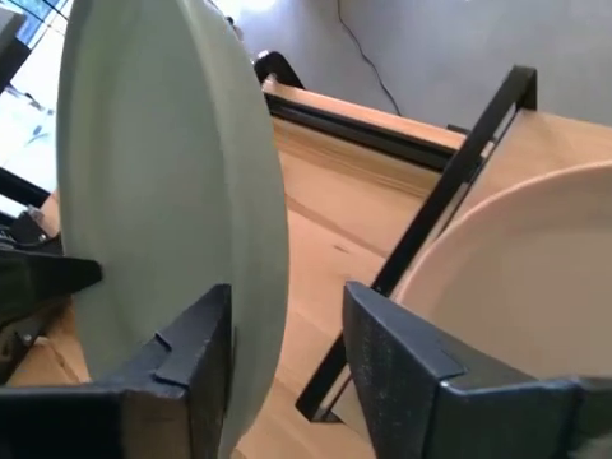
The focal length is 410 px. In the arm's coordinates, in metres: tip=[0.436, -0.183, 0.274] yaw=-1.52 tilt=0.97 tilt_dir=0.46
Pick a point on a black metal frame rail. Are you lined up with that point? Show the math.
Black metal frame rail: at (457, 163)
Going straight down, the gripper lands at: (291, 300)
Error right in the picture ≈ 0.049 m
Error up in the picture ≈ 0.088 m
Picture right, in the arm's axes = (cos(yaw), sin(yaw)) = (cos(-1.52), sin(-1.52)) = (0.051, -0.999)
Picture up, in the arm's axes = (-sin(yaw), cos(yaw)) = (0.999, 0.051)
Move = error right * picture right + error up * picture up = 0.049 * (0.051, -0.999) + 0.088 * (0.999, 0.051) = (0.090, -0.044) m
Goal = tip + move = (0.436, -0.183) + (0.090, -0.044) = (0.526, -0.227) m
Length of the move = sqrt(0.090^2 + (-0.044)^2) = 0.100 m
Lined up (within 0.02 m)? 0.100 >= 0.02, so no
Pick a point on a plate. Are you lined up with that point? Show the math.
Plate: at (528, 282)
Going straight down, the gripper lands at: (291, 300)
Error right in the picture ≈ 0.065 m
Error up in the picture ≈ 0.035 m
Picture right, in the arm's axes = (cos(yaw), sin(yaw)) = (cos(-1.52), sin(-1.52)) = (0.051, -0.999)
Picture up, in the arm's axes = (-sin(yaw), cos(yaw)) = (0.999, 0.051)
Move = error right * picture right + error up * picture up = 0.065 * (0.051, -0.999) + 0.035 * (0.999, 0.051) = (0.038, -0.063) m
Goal = tip + move = (0.436, -0.183) + (0.038, -0.063) = (0.474, -0.246) m
Length of the move = sqrt(0.038^2 + (-0.063)^2) = 0.074 m
Lined up (within 0.02 m)? 0.074 >= 0.02, so no
